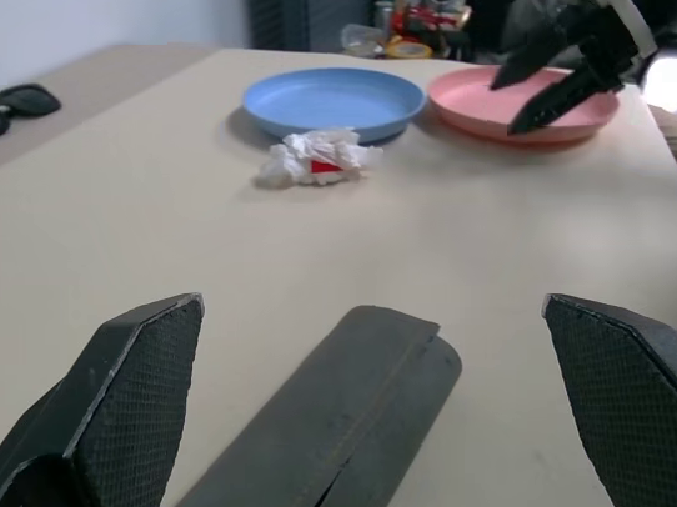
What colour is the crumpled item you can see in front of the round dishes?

White with some red

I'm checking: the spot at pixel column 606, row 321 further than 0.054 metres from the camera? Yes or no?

yes

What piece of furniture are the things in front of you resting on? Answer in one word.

Table

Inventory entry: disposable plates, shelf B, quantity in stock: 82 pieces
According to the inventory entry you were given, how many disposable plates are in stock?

There are 82 disposable plates in stock.

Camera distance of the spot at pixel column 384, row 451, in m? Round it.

0.18 metres

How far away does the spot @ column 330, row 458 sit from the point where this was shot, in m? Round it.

0.17 metres

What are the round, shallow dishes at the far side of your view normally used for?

They are plates, normally used for serving or holding food.

